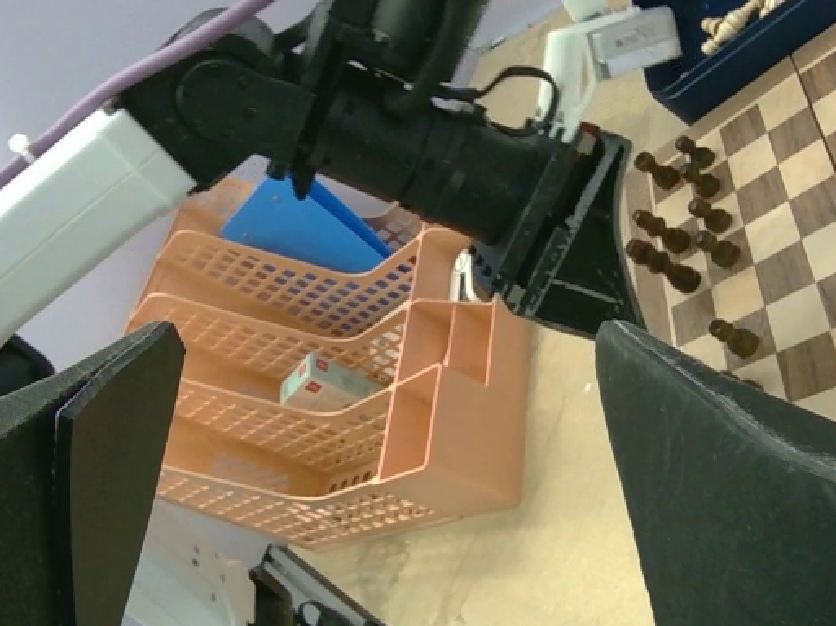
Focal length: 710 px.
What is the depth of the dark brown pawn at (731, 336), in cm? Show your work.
Real span ≈ 2.7 cm
Endpoints: (710, 326), (756, 349)
Span in the image = √((756 − 710)² + (349 − 326)²) = 51 px
Depth = focal length × real span ÷ span in the image = 710 × 2.7 ÷ 51 = 37.6 cm
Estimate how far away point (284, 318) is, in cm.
84.3
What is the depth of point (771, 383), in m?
0.369
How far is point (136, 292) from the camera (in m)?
0.801
